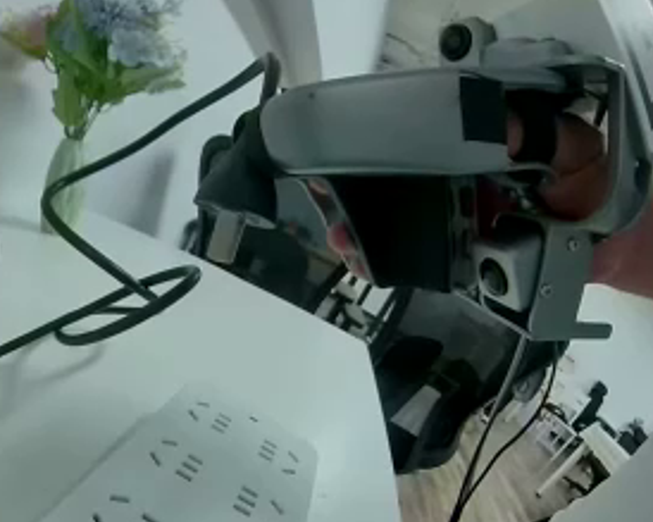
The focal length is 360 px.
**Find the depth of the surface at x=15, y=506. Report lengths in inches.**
3.3

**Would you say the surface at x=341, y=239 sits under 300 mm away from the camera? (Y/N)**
Y

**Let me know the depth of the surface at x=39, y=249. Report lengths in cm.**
34.8

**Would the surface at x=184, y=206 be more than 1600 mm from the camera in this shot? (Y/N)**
N

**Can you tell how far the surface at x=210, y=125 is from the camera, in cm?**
119.7

